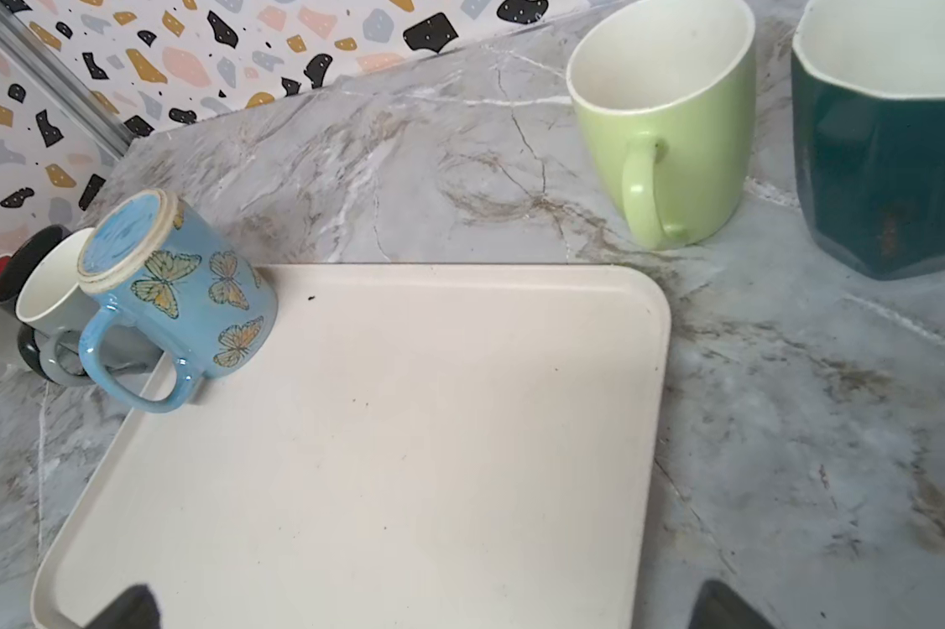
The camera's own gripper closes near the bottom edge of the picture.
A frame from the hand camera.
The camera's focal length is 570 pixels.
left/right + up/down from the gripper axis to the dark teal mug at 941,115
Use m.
The sideways and vertical offset from the gripper's axis to the dark teal mug at 941,115 is 0.161 m to the right and 0.055 m up.
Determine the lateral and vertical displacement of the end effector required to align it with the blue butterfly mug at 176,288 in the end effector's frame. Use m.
You'd move 0.167 m to the left and 0.076 m down.
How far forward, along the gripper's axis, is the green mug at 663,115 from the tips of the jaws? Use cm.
The green mug at 663,115: 18.5 cm.
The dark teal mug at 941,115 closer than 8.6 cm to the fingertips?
no
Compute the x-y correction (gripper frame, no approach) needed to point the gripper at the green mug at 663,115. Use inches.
In the end effector's frame, pointing the fingers straight at the green mug at 663,115 calls for a shift of 3.9 in to the right and 1.7 in up.
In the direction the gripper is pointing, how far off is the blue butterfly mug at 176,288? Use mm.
269 mm from the fingertips.
